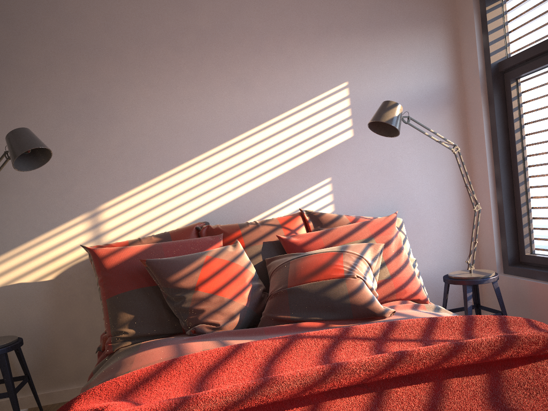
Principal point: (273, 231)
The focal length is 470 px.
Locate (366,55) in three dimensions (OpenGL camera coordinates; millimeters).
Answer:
(642, 1225, -3294)

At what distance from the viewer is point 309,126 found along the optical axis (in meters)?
3.24

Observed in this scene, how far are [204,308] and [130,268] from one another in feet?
1.61

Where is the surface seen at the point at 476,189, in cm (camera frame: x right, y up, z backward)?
(147, 30, -344)

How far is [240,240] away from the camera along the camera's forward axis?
9.25 ft

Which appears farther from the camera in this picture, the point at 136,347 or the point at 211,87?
the point at 211,87

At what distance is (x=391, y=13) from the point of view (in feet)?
10.9

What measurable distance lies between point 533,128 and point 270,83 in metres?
1.73

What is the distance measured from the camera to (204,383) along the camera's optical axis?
141 cm

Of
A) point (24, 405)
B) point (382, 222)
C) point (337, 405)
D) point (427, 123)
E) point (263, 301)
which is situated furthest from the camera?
point (427, 123)

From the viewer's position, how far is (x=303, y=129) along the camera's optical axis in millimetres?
3231

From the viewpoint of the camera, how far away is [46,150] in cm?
242

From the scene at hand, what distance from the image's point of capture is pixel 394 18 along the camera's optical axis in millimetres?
3321

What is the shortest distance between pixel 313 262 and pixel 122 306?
97 centimetres

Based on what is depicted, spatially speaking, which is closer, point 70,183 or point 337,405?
point 337,405

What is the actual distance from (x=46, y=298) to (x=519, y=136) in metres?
3.26

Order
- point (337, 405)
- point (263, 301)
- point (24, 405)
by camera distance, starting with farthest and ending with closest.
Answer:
point (24, 405) → point (263, 301) → point (337, 405)

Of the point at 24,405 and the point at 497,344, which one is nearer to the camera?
the point at 497,344

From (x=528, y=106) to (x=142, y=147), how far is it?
2.51m

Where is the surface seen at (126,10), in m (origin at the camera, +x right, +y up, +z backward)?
(-0.93, 1.39, -2.99)

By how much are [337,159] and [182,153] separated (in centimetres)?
106

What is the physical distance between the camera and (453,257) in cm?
347

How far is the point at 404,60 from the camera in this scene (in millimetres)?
3348
